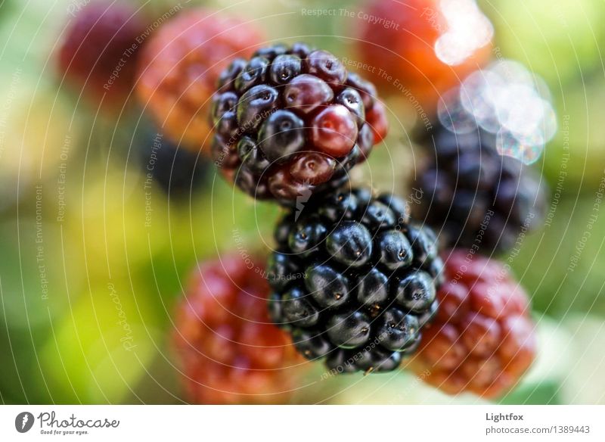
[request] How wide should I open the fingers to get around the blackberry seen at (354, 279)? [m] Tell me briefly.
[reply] In reality, the blackberry seen at (354, 279) is 0.019 meters wide.
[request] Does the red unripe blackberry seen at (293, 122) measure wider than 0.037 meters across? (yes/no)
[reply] No
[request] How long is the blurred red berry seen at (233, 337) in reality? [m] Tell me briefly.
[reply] The longest measurement of the blurred red berry seen at (233, 337) is around 0.019 meters.
